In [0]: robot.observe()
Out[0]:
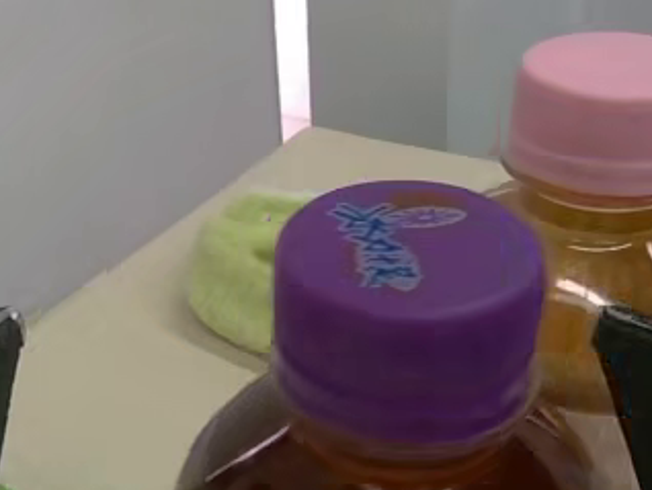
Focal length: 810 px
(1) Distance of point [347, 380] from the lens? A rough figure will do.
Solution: 3 in
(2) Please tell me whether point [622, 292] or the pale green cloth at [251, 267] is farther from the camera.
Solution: the pale green cloth at [251, 267]
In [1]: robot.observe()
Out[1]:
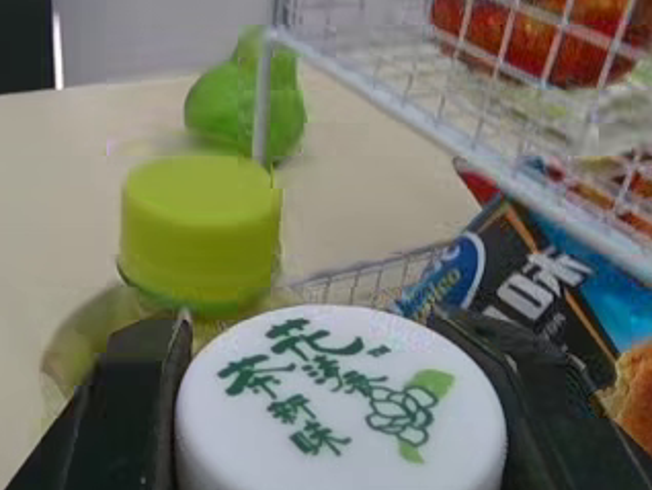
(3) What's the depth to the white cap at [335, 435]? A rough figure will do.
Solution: 3 in
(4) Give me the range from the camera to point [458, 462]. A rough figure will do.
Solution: 3 in
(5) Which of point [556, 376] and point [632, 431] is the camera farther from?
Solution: point [632, 431]
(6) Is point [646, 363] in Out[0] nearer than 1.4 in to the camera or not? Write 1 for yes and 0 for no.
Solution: 0
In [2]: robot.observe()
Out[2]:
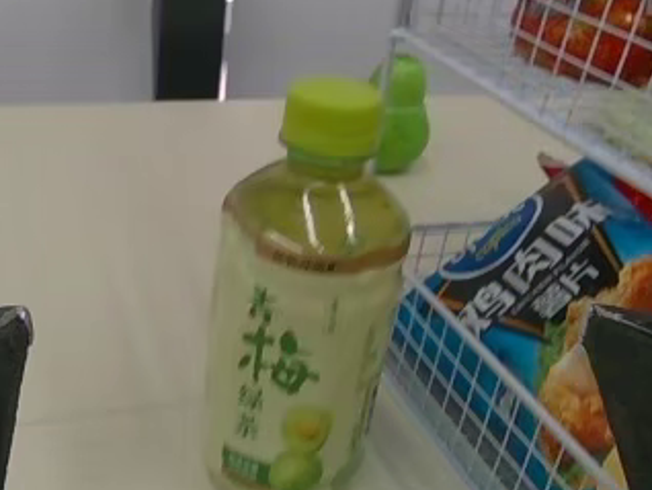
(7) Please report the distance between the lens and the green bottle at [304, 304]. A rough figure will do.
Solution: 10 in
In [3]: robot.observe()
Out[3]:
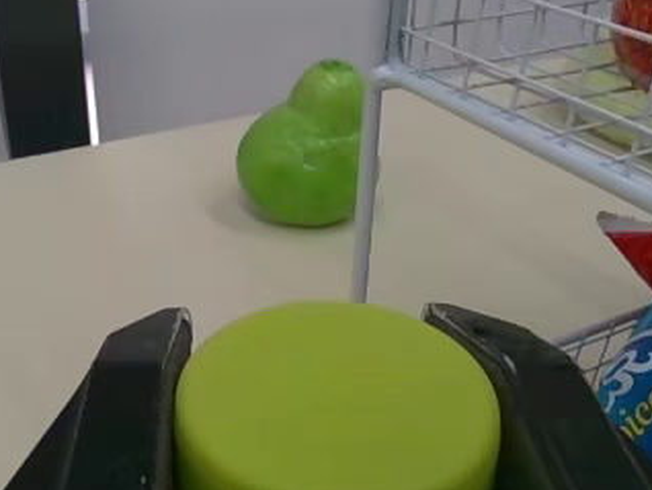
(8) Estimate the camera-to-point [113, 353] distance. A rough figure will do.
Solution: 3 in
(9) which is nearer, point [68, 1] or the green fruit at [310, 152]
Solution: the green fruit at [310, 152]
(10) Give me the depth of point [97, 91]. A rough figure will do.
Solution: 26 in
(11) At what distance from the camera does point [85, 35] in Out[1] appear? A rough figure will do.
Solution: 28 in
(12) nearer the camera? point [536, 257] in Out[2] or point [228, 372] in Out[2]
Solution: point [228, 372] in Out[2]
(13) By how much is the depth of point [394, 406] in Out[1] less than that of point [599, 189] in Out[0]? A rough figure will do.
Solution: 2 in
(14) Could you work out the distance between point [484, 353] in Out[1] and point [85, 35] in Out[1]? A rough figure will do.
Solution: 28 in
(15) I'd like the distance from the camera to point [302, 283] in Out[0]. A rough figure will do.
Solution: 3 in
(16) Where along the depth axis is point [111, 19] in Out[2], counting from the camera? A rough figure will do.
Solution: 31 in
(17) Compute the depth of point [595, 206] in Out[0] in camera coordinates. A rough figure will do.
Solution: 5 in
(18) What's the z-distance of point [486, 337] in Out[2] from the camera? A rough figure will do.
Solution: 13 in
